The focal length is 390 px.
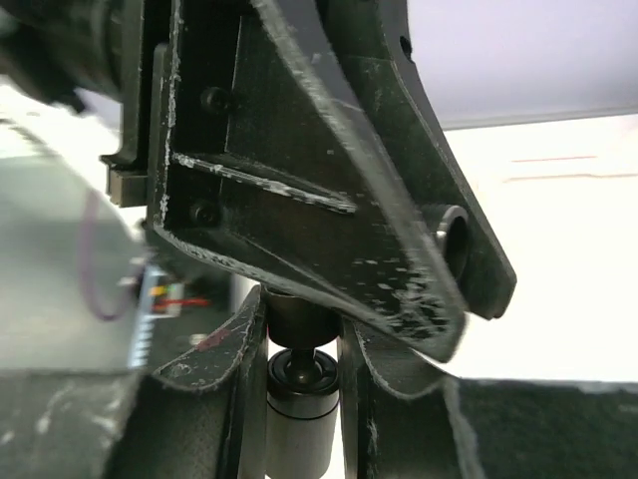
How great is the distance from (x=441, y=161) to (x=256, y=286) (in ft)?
0.251

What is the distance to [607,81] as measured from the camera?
0.644 m

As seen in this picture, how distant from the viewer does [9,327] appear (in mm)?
492

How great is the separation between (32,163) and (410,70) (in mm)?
735

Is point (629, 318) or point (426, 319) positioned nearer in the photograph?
point (426, 319)

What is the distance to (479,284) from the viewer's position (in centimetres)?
9.9

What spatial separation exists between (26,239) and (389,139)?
2.086ft

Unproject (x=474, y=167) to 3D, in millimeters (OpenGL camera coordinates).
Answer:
(231, 113, -580)

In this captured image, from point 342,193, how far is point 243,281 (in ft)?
1.455

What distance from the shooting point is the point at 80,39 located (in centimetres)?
13.8

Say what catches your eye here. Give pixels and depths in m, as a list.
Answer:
- dark knob [299, 310]: 0.118 m
- pale cylinder [299, 425]: 0.130 m

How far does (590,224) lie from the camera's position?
0.523 metres

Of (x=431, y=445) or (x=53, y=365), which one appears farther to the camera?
(x=53, y=365)

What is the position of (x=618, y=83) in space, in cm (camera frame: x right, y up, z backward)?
(50.3, 26.8, -64.9)

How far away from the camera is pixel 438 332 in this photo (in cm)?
7.6

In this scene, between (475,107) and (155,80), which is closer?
(155,80)

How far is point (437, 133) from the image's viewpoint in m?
0.106

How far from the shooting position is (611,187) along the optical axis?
0.550m
